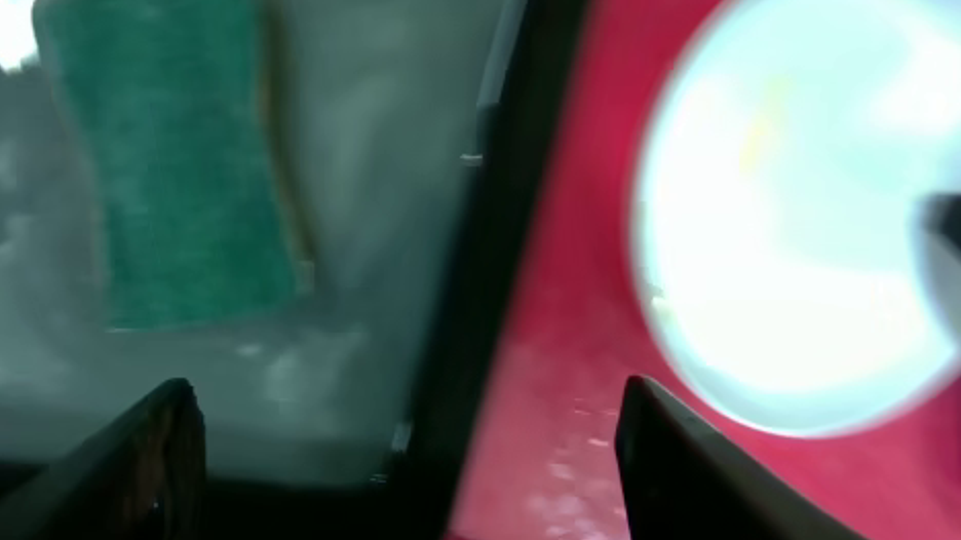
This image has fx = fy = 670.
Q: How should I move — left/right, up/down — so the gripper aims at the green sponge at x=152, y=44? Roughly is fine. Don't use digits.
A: Sixty-four millimetres left, twenty-nine millimetres up
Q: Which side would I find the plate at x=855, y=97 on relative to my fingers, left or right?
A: Right
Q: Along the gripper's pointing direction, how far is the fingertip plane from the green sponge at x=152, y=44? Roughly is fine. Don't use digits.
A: Ninety-three millimetres
